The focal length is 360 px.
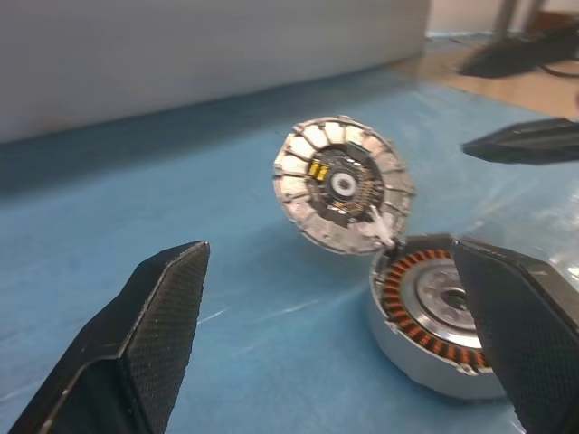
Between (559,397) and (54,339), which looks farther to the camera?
(54,339)

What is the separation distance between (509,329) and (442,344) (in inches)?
3.33

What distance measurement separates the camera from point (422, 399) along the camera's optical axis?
6.59 inches

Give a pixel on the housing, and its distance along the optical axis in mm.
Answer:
(433,316), 167 mm

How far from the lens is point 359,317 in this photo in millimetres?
208

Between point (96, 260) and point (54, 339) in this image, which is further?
point (96, 260)

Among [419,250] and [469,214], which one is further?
[469,214]

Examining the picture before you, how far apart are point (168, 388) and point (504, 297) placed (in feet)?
0.255

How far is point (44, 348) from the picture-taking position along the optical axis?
0.638 feet

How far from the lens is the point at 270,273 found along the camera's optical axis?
239 mm

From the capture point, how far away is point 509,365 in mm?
78

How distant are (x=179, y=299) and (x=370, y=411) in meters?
0.125

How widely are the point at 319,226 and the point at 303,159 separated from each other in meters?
0.037

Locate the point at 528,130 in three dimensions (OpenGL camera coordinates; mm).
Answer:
(135, 53, -199)

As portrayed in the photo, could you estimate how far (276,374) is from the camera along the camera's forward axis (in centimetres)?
18.1

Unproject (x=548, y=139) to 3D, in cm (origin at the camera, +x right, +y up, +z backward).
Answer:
(14.2, 4.6, -19.2)

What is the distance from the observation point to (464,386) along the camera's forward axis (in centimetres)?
14.9

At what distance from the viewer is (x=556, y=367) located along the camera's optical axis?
64 mm
